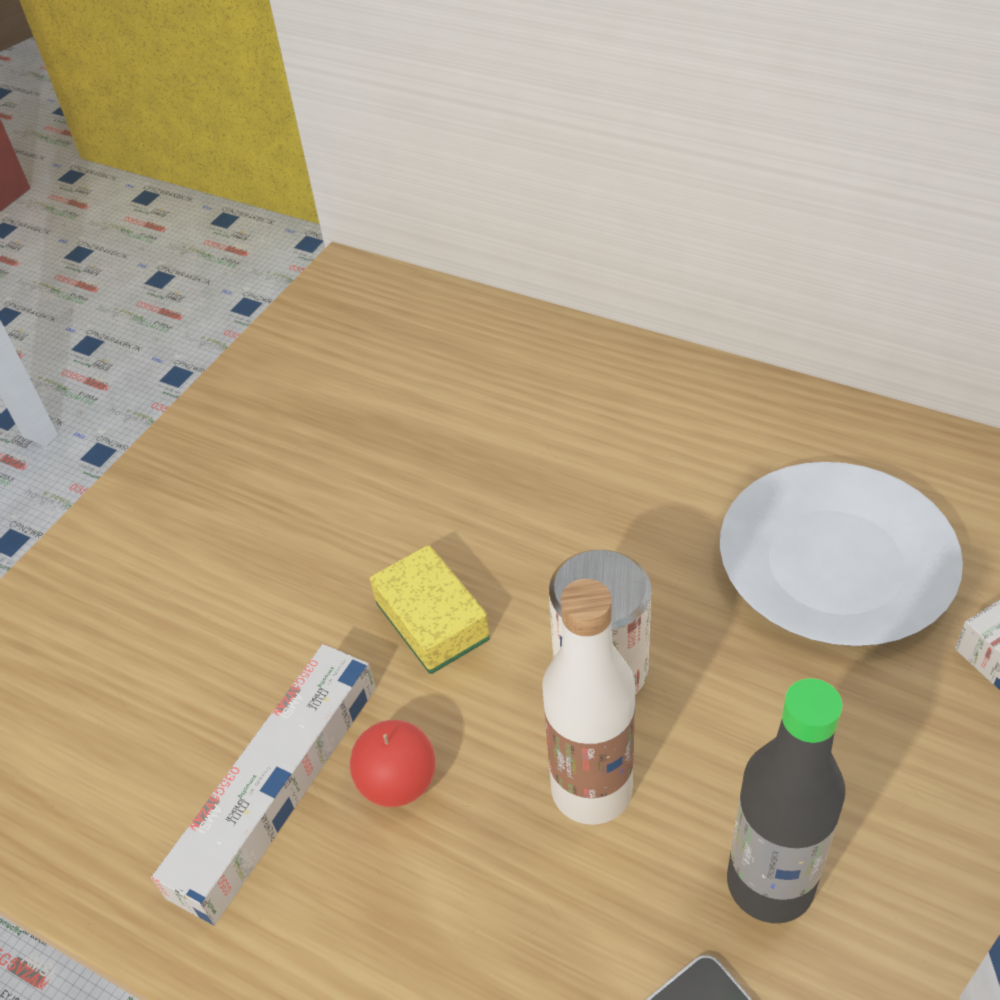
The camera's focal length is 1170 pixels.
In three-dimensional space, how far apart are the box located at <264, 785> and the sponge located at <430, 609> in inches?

~7.4 inches.

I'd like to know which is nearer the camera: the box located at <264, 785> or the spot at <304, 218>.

The box located at <264, 785>.

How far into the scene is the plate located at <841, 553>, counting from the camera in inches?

~38.7 inches.

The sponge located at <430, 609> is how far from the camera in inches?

~36.8 inches.

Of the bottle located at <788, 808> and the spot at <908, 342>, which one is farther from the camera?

The spot at <908, 342>.

